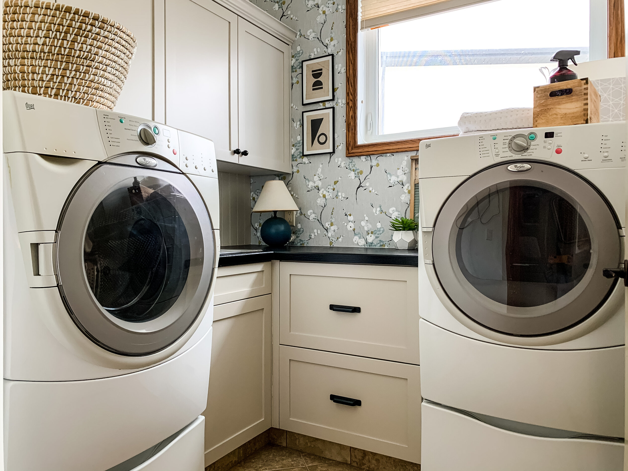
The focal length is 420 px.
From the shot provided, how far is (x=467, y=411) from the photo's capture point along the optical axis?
1312mm

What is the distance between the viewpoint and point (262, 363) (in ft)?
6.14

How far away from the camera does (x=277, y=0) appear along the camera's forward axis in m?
2.64

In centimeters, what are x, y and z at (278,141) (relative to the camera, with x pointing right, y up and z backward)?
(-21, 56, -247)

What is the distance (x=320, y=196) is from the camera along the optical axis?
248 cm

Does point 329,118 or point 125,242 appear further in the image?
point 329,118

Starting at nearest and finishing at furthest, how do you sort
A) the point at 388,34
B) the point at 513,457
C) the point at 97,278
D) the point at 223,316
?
the point at 97,278 < the point at 513,457 < the point at 223,316 < the point at 388,34

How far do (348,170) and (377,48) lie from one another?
28.1 inches

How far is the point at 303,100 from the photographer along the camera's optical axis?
253 cm

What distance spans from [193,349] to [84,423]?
34 cm

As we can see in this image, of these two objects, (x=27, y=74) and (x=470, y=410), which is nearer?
(x=27, y=74)

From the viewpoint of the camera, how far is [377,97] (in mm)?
2410

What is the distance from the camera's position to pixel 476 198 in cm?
125

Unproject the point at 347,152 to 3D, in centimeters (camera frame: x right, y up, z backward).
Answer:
(19, 47, -238)

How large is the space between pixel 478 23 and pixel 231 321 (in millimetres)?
1910

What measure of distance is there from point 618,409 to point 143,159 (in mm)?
1412

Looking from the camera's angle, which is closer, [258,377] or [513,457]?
[513,457]

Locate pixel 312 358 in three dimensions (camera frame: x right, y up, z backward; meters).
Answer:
(0.00, -0.53, -1.82)

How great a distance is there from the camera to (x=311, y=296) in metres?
1.83

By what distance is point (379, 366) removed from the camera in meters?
1.68

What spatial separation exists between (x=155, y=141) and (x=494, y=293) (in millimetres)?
1050

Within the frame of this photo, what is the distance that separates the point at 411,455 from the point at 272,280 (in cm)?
91

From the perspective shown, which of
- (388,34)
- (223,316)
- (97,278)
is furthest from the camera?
(388,34)
